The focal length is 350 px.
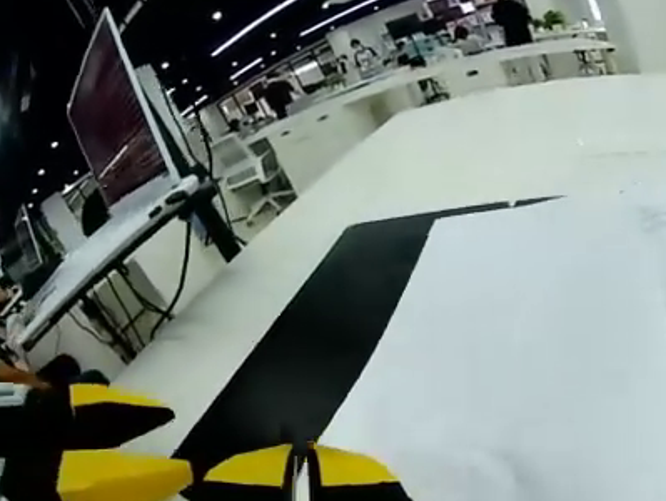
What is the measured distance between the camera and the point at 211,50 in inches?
196.37

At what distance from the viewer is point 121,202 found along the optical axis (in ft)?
1.66

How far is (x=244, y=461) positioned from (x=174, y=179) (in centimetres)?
33.7

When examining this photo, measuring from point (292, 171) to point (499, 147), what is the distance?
2.50 meters

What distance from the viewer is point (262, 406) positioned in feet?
0.70

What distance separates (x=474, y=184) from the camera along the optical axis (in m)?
0.37

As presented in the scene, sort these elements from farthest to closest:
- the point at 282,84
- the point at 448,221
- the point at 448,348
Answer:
1. the point at 282,84
2. the point at 448,221
3. the point at 448,348

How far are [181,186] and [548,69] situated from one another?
4823 mm

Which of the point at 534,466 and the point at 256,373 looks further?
the point at 256,373

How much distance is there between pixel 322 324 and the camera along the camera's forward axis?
0.873 ft

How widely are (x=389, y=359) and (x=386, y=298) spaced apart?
6.6cm

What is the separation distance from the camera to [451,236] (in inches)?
11.61

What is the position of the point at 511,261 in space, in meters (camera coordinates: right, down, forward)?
(0.127, 0.004, 0.229)

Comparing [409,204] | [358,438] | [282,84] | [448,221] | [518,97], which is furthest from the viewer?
[282,84]

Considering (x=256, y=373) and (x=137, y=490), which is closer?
(x=137, y=490)

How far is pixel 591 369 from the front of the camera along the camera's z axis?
12.9 cm

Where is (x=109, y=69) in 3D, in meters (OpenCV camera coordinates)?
(-0.256, -0.231, 0.322)

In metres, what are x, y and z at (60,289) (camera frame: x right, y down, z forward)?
(-0.292, 0.033, 0.297)

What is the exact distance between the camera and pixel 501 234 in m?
0.26

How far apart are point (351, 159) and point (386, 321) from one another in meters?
0.53

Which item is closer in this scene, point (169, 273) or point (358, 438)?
point (358, 438)

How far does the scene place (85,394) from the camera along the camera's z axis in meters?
0.11

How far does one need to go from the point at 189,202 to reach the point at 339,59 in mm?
6185
